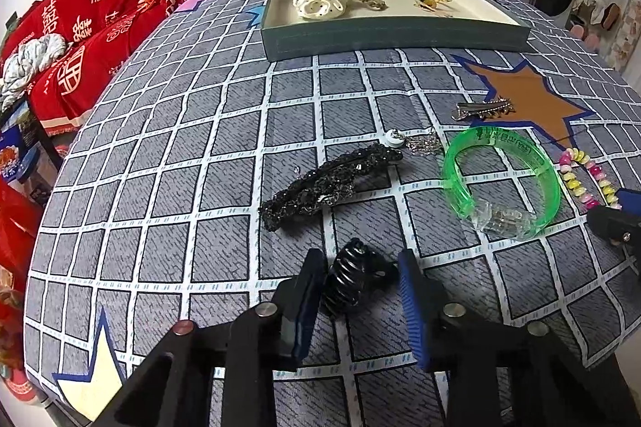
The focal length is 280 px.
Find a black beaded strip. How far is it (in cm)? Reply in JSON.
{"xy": [326, 185], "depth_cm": 14.5}
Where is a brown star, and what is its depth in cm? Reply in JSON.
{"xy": [543, 109], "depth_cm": 20.2}
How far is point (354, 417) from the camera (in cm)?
8.7
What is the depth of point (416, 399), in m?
0.09
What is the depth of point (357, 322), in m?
0.11
